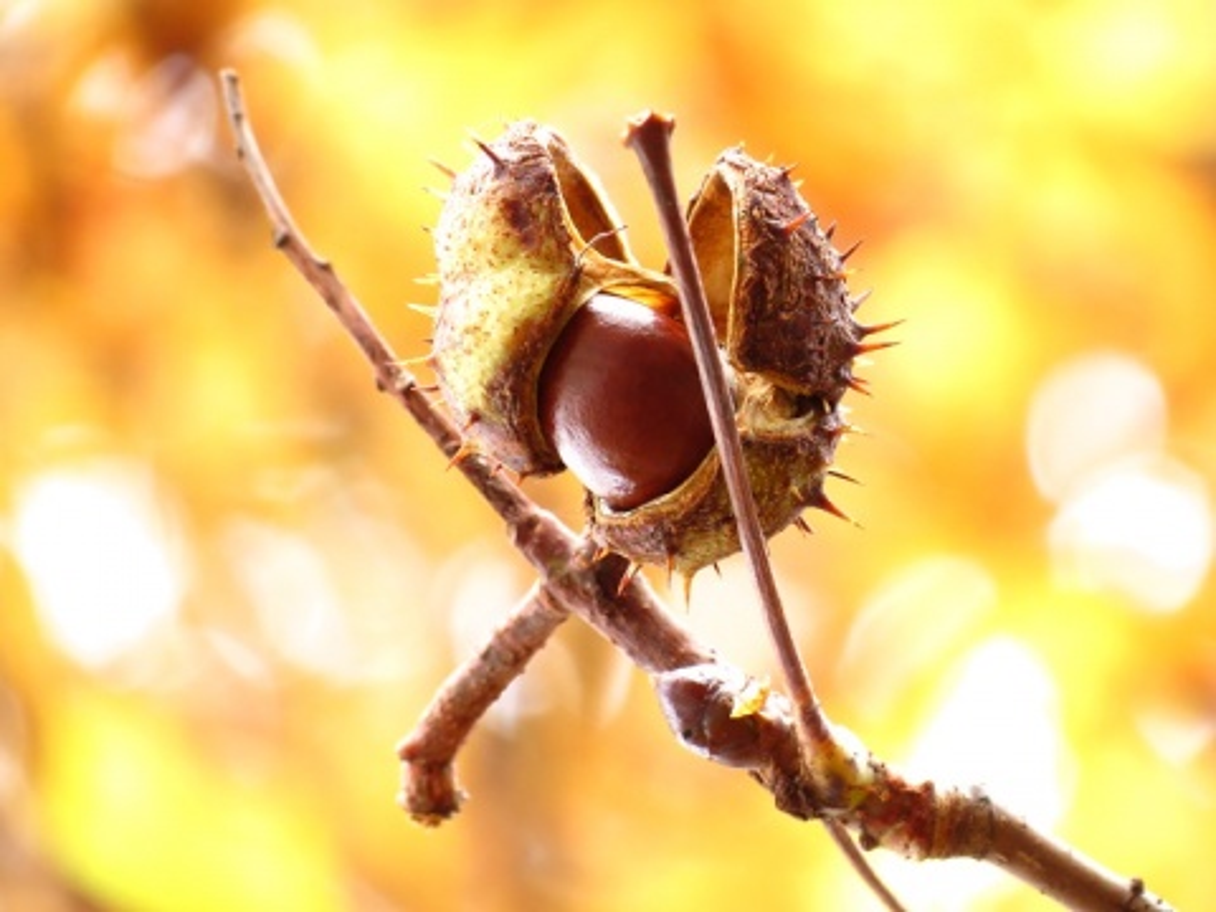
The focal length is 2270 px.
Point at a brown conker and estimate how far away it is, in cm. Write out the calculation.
Position in the image: (624, 401)
Opposite edges: (601, 295), (644, 502)
Apparent size = √((644 − 601)² + (502 − 295)²) = 211 px
True size ≈ 2.7 cm
Depth = focal length × true size ÷ apparent size = 2270 × 2.7 ÷ 211 = 29.0 cm
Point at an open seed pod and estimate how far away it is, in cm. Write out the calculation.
Position in the image: (642, 345)
Opposite edges: (439, 224), (829, 462)
Apparent size = √((829 − 439)² + (462 − 224)²) = 457 px
True size ≈ 6.0 cm
Depth = focal length × true size ÷ apparent size = 2270 × 6.0 ÷ 457 = 29.8 cm
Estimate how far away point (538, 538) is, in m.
0.31
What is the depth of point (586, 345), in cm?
29.7
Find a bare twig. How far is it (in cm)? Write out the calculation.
Position in the image: (469, 708)
Opposite edges: (404, 806), (545, 591)
Apparent size = √((545 − 404)² + (806 − 591)²) = 257 px
True size ≈ 3.6 cm
Depth = focal length × true size ÷ apparent size = 2270 × 3.6 ÷ 257 = 31.8 cm
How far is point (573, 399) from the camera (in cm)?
29.5
